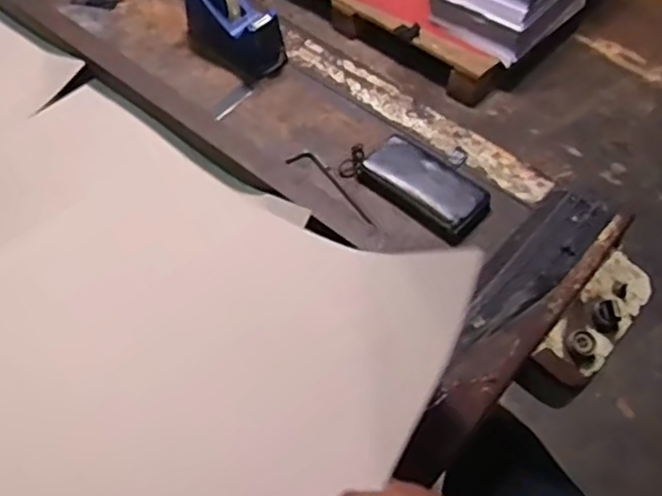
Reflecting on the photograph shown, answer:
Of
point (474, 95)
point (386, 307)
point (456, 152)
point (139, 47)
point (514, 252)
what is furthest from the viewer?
point (474, 95)

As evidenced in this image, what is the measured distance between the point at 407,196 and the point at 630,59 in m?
1.916

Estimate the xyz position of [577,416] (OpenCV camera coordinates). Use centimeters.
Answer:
(56.6, 38.7, 152.6)

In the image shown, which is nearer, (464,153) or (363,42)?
(464,153)

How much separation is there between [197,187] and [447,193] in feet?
0.980

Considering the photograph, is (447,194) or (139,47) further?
(139,47)

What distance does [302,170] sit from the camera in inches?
33.50

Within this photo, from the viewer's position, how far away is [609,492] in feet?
4.733

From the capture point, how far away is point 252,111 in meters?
0.909

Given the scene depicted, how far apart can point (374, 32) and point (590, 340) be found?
1763mm

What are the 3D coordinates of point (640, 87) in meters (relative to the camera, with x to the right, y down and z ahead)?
(1.034, -0.537, 2.189)

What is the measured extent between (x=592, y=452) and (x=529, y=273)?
94.9 cm

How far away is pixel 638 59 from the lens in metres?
2.331

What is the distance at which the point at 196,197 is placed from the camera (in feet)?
2.569

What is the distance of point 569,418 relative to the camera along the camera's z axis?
1.520m

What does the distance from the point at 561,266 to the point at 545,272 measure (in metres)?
0.023

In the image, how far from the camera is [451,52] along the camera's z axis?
2.140 meters

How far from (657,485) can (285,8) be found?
1.909 m

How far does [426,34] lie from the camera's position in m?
2.158

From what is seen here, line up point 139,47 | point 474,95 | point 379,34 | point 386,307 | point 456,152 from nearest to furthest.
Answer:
point 386,307 → point 456,152 → point 139,47 → point 474,95 → point 379,34

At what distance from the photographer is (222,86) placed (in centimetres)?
94.6

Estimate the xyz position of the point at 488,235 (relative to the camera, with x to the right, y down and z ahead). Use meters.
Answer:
(0.188, -0.016, 0.789)

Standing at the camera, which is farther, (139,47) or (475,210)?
(139,47)
